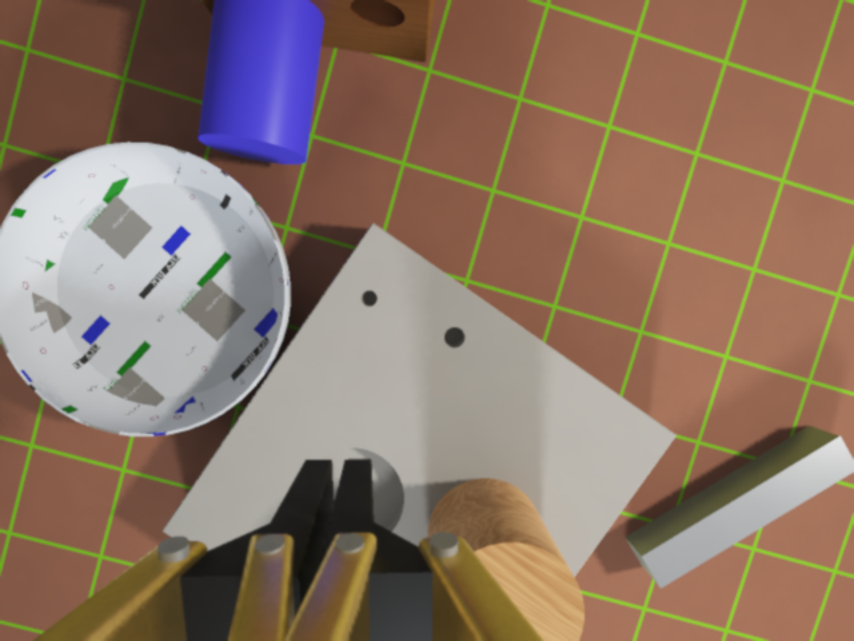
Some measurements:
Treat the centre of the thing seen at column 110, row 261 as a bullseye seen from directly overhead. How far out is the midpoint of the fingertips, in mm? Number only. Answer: 99
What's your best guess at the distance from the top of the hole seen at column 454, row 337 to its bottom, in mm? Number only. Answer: 10
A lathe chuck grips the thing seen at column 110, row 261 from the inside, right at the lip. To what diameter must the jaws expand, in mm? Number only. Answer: 111
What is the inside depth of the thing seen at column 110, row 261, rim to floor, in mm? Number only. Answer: 22
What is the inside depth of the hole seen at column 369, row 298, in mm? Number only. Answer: 8
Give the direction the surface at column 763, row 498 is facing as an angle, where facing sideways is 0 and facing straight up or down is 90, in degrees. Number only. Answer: 90
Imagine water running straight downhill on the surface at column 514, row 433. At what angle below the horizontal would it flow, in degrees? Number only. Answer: 0
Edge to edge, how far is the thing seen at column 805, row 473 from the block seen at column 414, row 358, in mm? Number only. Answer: 23
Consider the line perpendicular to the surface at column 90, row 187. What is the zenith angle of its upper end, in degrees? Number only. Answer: 52
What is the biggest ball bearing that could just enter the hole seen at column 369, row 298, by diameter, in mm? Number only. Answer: 6
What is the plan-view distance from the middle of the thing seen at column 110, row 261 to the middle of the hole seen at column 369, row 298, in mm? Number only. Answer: 88
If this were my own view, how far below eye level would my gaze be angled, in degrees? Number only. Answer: 86
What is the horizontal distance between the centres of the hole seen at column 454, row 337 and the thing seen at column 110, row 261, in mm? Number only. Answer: 123
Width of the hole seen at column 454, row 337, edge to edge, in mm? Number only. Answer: 8
